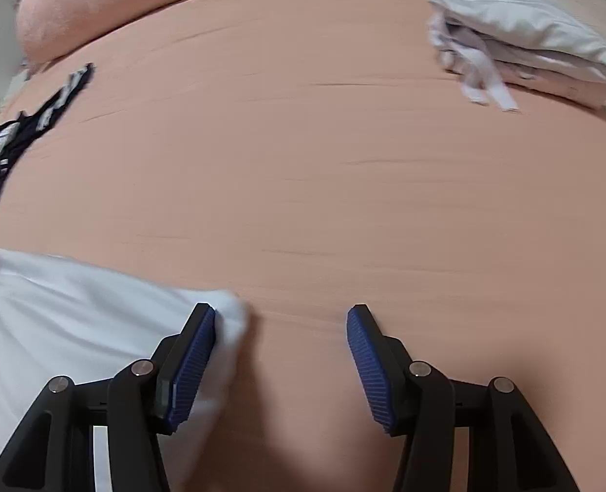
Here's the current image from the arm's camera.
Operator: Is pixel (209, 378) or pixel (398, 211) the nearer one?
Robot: pixel (209, 378)
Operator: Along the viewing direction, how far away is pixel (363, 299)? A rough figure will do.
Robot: approx. 13 cm
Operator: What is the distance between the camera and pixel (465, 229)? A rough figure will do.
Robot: approx. 14 cm
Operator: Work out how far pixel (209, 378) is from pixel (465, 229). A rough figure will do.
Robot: approx. 14 cm
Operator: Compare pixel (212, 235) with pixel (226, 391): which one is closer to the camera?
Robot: pixel (226, 391)
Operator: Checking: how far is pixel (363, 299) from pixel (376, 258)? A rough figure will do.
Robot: approx. 2 cm
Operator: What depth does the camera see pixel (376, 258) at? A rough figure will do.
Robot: approx. 14 cm
